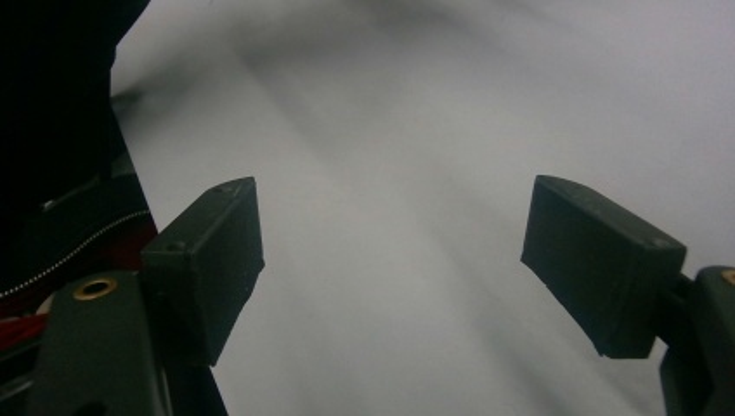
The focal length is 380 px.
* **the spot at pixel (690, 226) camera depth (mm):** 142
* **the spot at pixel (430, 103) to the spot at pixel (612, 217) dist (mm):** 149
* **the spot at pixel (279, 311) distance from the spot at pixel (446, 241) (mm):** 89
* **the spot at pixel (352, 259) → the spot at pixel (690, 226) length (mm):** 139
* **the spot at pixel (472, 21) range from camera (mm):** 231
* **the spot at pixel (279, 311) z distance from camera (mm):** 189
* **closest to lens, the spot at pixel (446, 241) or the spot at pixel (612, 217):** spot at pixel (612, 217)
